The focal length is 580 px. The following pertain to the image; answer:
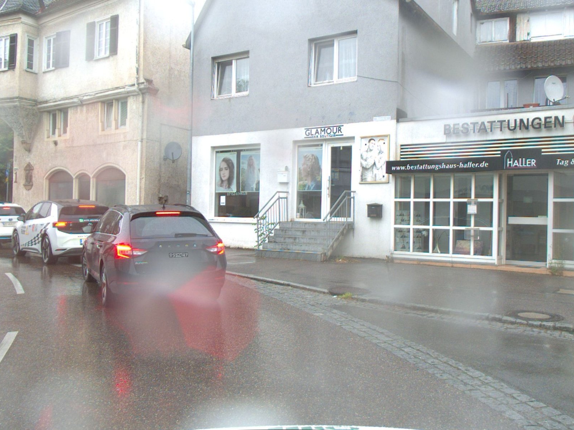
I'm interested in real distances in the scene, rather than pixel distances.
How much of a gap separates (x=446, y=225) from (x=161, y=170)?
39.0ft

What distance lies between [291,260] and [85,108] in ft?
43.3

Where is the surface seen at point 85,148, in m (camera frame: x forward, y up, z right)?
(24.06, 2.62, -8.41)

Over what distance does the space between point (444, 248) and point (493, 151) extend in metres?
2.74

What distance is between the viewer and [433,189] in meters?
14.8

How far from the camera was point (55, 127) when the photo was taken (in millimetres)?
26115

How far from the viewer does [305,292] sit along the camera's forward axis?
33.8 feet

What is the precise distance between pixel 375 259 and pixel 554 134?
5383 mm

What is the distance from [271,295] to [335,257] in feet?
21.1

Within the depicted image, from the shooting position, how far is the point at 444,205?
1541cm

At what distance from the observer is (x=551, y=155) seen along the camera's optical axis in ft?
42.8

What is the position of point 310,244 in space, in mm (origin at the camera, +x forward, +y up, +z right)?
(15609, -762, 631)

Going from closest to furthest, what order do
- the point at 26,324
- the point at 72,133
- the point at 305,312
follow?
the point at 26,324 < the point at 305,312 < the point at 72,133

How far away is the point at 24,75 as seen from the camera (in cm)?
2505

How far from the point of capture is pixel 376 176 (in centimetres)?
1611

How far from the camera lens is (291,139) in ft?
58.2

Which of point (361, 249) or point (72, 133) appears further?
point (72, 133)

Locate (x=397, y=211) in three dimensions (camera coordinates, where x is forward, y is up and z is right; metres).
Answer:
(15.38, 0.08, 2.94)

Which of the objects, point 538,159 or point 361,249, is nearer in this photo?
point 538,159

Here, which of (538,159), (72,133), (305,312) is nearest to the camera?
(305,312)

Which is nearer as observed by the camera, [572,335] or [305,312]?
[572,335]

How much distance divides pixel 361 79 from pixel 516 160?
198 inches

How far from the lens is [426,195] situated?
1777 cm
